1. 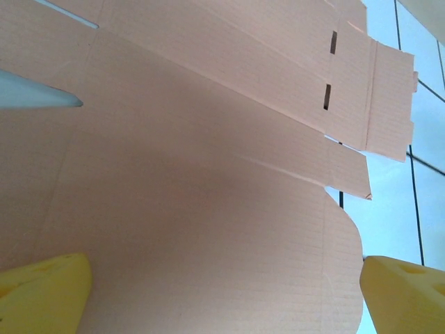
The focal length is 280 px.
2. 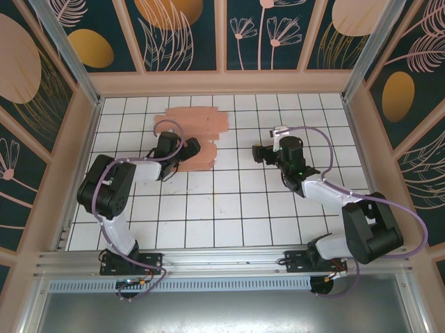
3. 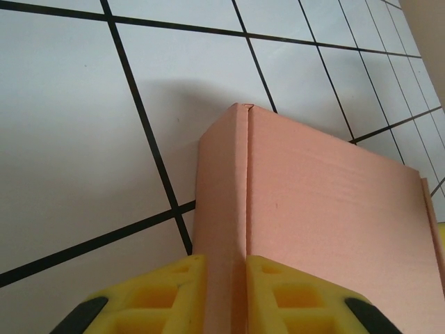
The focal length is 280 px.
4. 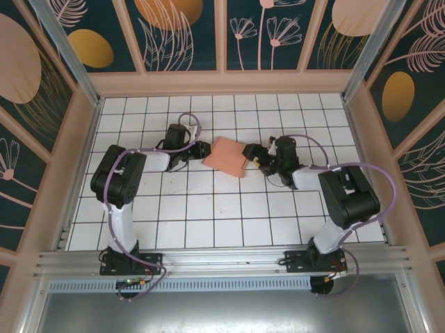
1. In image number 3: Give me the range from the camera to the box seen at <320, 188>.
12.6cm
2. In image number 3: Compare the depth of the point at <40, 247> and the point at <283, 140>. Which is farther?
the point at <283, 140>
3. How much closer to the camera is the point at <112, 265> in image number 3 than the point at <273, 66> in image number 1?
7.0cm
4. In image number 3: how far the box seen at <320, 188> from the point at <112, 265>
9.4cm
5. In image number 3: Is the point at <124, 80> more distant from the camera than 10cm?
yep
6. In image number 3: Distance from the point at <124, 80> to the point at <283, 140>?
8.0cm
